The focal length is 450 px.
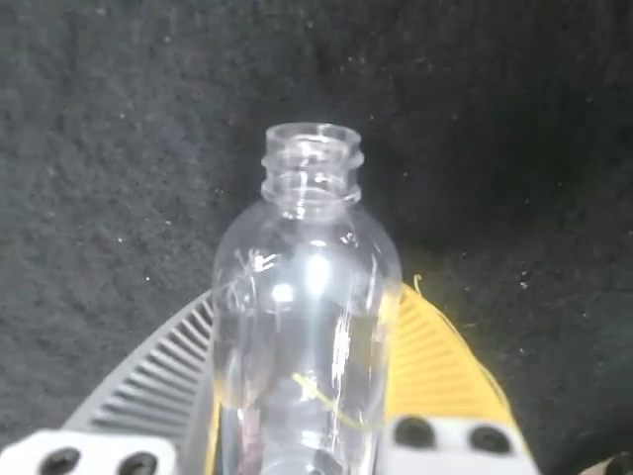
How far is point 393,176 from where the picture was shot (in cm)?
11.6

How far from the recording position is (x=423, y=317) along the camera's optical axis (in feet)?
0.35

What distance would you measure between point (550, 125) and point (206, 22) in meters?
0.09

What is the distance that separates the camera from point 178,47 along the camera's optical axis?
10.2 cm

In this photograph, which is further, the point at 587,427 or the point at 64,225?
the point at 587,427

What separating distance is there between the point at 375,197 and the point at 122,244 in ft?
0.23

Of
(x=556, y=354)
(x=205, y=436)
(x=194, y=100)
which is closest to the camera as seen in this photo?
(x=205, y=436)

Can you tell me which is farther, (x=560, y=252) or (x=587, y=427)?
(x=587, y=427)

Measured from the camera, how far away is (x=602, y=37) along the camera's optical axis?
0.10 metres

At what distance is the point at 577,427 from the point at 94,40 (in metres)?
0.19

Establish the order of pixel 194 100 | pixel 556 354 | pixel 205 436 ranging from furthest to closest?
pixel 556 354, pixel 194 100, pixel 205 436

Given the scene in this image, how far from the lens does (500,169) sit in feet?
0.38

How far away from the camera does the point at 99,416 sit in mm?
80

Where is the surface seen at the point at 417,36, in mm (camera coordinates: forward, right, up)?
(102, 25, 44)

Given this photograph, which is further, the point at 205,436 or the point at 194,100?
the point at 194,100

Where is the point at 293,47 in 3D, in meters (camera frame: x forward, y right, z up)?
(0.102, -0.003, 0.041)

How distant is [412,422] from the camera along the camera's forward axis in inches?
3.10

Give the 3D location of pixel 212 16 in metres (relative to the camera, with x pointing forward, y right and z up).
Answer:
(0.099, -0.020, 0.047)

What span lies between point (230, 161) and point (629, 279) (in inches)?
4.70

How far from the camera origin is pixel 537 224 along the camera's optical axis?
123 millimetres

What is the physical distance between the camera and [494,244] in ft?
0.41

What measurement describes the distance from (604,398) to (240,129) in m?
0.15

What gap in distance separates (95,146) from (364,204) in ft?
0.23
